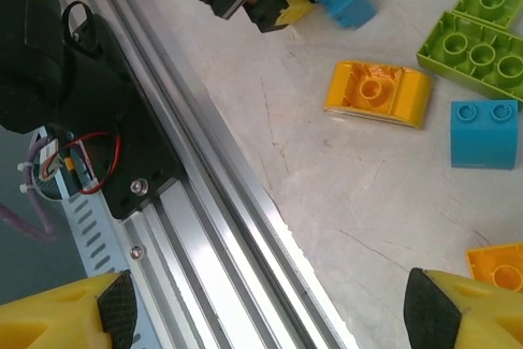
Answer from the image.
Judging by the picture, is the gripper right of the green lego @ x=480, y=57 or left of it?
Left.
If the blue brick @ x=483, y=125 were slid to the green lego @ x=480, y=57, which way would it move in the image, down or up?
Up.
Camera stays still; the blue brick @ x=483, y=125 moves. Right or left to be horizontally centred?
Left.
